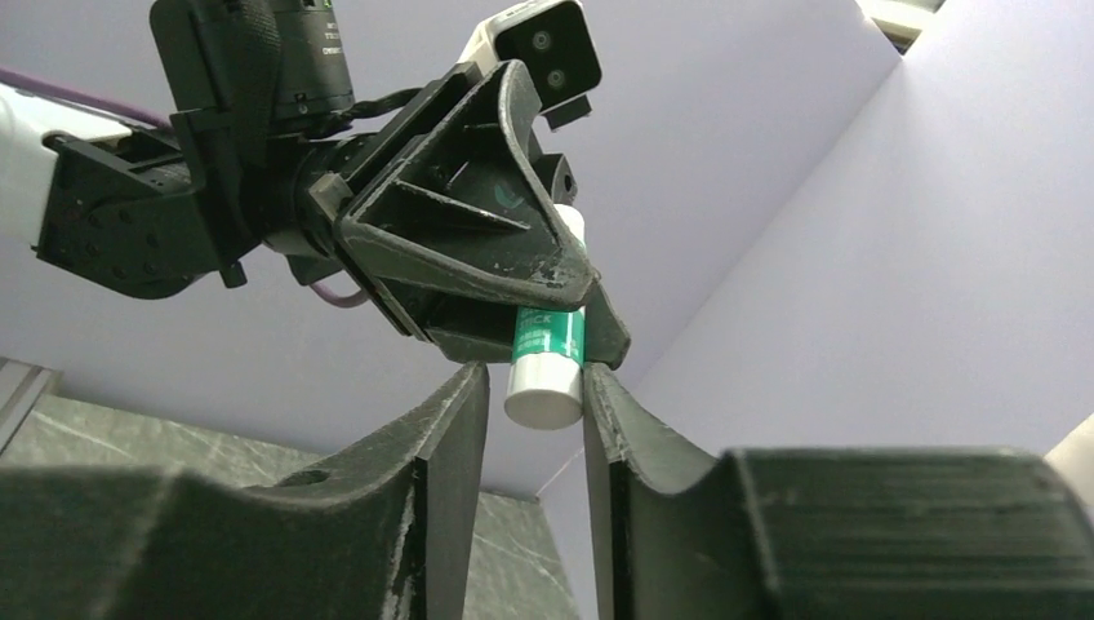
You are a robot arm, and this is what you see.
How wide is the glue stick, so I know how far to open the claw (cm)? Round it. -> Close to 2 centimetres.
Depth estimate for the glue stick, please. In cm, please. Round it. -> The camera is 15 centimetres from the glue stick.
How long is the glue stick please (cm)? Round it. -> 3 centimetres.
